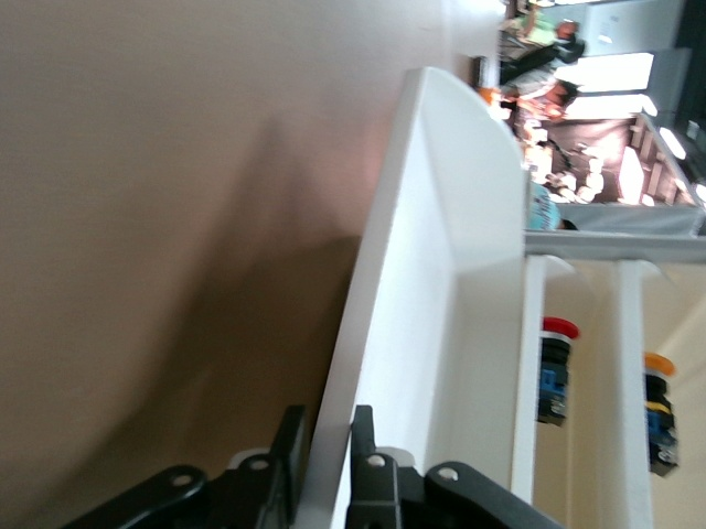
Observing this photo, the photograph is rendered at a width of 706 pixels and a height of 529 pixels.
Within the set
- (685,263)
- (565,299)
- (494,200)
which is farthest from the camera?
(565,299)

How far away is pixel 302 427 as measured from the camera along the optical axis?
0.151 metres

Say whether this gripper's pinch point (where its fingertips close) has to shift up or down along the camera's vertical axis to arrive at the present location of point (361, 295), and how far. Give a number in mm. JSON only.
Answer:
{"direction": "up", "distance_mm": 52}

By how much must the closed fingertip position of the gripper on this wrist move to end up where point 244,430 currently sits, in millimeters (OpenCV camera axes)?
(-55, 32, 85)

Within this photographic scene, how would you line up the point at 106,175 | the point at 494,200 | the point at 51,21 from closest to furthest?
the point at 51,21 < the point at 106,175 < the point at 494,200

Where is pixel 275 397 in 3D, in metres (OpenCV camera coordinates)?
(-0.053, 0.084, 0.278)

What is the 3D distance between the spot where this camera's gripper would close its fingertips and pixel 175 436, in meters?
0.083

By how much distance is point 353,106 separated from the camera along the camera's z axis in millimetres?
352

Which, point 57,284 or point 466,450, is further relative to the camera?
point 466,450

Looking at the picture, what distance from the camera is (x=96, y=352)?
6.20 inches

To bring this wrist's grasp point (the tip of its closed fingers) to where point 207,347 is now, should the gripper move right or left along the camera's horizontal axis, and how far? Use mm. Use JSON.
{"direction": "left", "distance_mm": 64}

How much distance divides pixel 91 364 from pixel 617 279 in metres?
0.349

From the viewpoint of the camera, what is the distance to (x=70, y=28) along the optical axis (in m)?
0.139

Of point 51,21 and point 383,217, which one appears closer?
point 51,21

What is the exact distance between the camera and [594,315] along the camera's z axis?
36.0 cm

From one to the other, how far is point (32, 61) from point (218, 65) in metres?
0.088

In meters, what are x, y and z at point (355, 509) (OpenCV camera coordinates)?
(0.000, 0.051, 0.091)

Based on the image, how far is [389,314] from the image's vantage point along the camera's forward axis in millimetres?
241

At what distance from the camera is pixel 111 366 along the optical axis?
0.164 metres

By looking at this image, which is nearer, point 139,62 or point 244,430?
point 139,62

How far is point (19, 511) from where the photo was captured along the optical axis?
0.138m

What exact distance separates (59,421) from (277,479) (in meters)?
0.089

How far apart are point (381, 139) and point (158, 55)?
0.899ft

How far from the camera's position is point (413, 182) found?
0.262m

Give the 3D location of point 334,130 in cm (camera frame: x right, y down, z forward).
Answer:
(-1.6, -10.6, 32.5)

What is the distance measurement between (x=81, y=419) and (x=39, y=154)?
0.306 feet

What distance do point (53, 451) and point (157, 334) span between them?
54 millimetres
